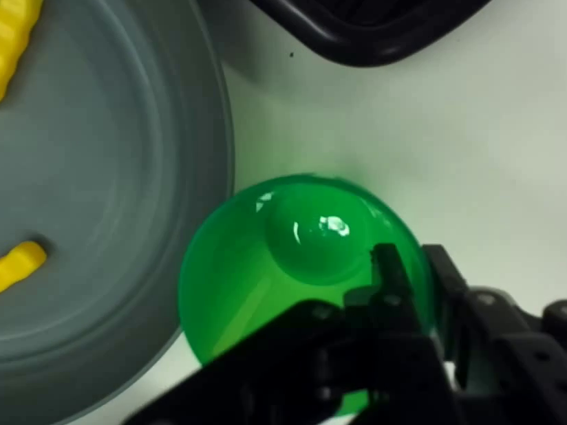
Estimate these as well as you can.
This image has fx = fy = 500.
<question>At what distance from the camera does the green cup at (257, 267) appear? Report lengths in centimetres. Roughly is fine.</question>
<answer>Somewhere near 20 cm.</answer>
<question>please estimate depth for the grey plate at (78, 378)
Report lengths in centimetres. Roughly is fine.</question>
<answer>Depth: 22 cm.</answer>
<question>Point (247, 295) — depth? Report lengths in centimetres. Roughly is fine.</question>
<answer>Around 19 cm.</answer>
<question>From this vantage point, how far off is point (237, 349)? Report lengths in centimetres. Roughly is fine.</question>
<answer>11 cm, roughly.</answer>
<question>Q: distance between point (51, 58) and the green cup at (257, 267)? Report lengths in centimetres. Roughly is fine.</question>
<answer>Roughly 12 cm in a straight line.</answer>
